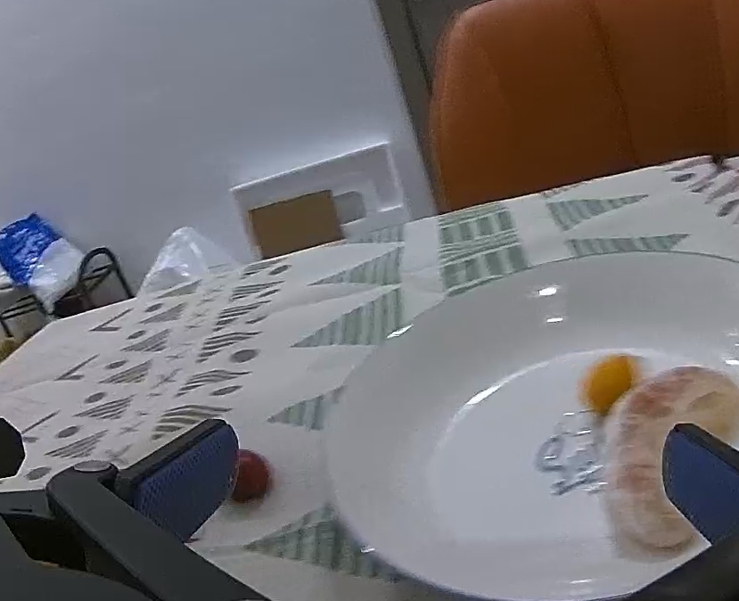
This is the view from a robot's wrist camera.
> Q: distance between pixel 54,425 and pixel 22,428?
A) 0.01 m
B) 0.04 m
C) 0.02 m
D) 0.03 m
B
> Please compare pixel 293,16 and pixel 623,111 and say which is nearer to the camera.
A) pixel 293,16
B) pixel 623,111
B
> Please tell me the depth of pixel 723,460 as seen from the camera.
A) 0.39 m
B) 0.20 m
C) 0.10 m
C
